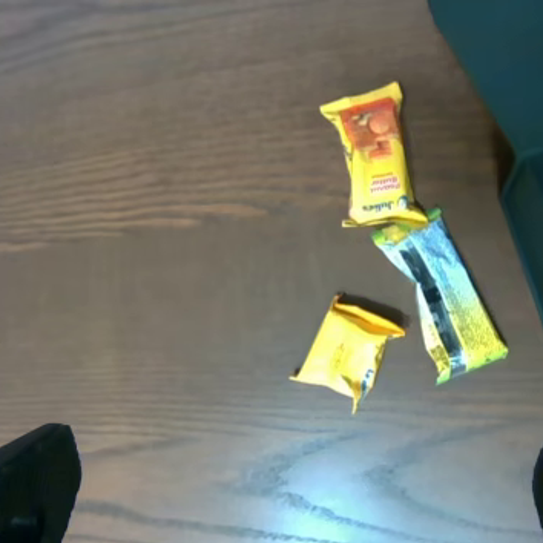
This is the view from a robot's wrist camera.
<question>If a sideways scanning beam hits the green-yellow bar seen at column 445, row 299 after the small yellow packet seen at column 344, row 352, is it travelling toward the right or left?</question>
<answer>Right.</answer>
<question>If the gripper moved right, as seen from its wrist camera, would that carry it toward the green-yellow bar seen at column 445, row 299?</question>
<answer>Yes.</answer>
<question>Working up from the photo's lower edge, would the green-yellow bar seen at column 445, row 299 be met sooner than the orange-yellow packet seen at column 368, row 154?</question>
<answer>Yes.</answer>
